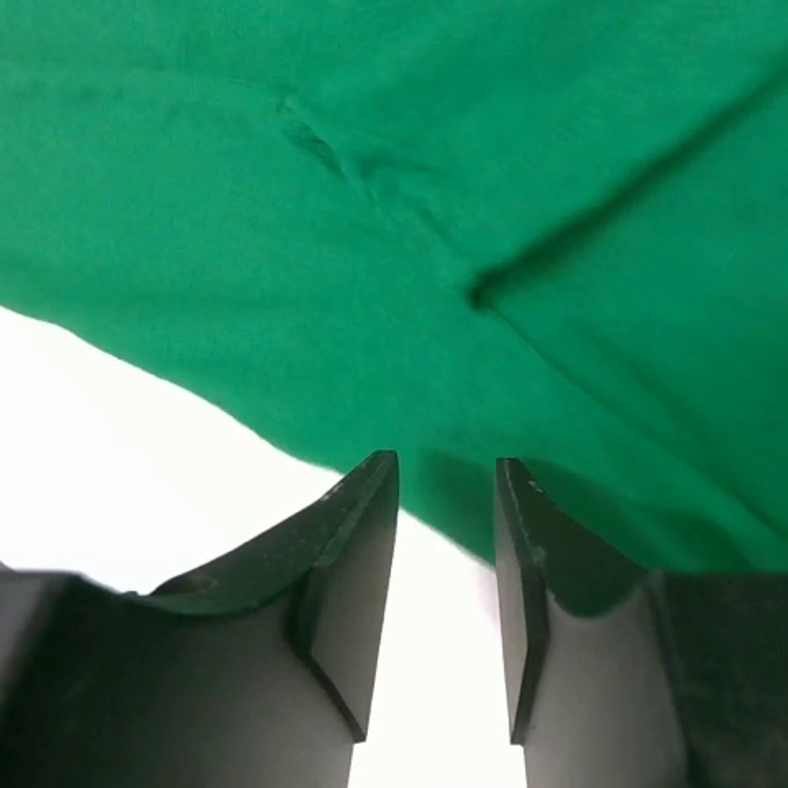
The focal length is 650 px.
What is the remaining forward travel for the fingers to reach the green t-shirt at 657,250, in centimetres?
The green t-shirt at 657,250 is 2.2cm ahead.
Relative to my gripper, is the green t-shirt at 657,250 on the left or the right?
Easy: right.
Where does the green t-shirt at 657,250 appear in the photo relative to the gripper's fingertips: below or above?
The green t-shirt at 657,250 appears above the gripper's fingertips in the photo.
